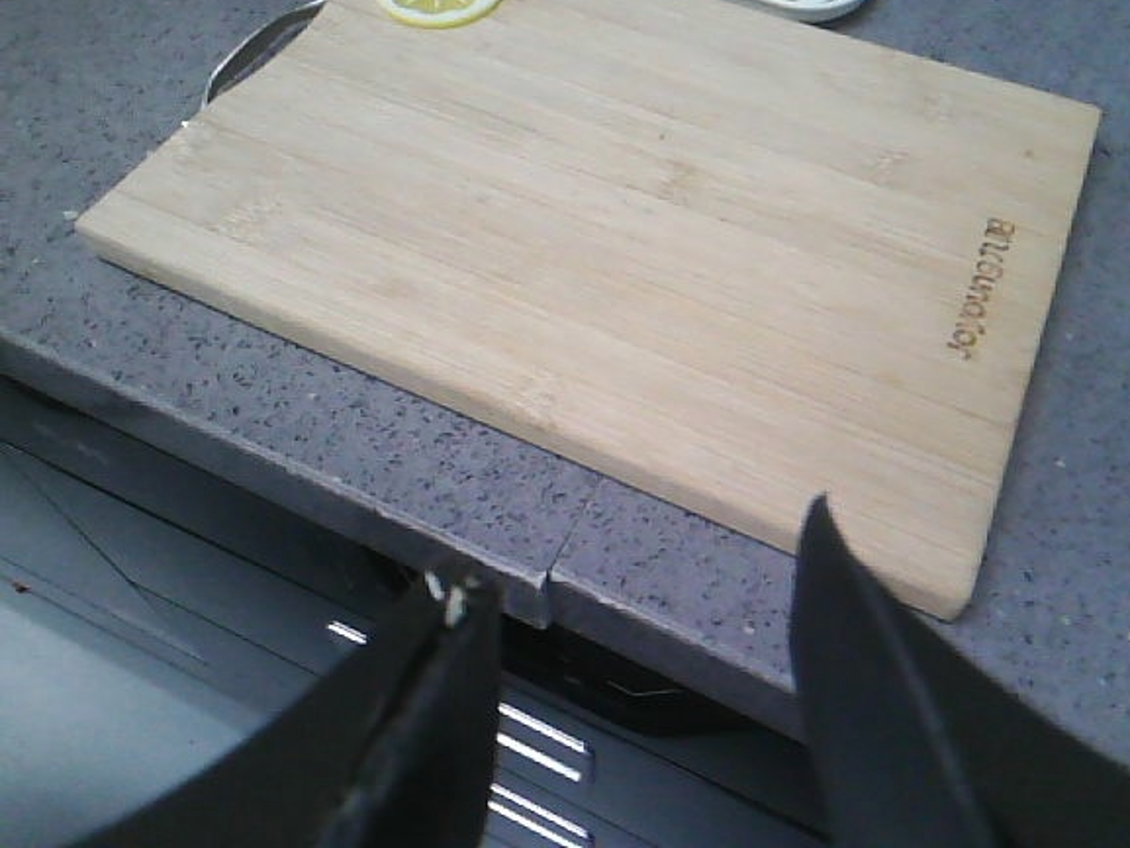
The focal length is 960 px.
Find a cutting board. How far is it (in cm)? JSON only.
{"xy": [729, 251], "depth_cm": 34.8}
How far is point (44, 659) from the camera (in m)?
1.061
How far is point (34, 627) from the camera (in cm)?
108.0
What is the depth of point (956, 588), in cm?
27.7
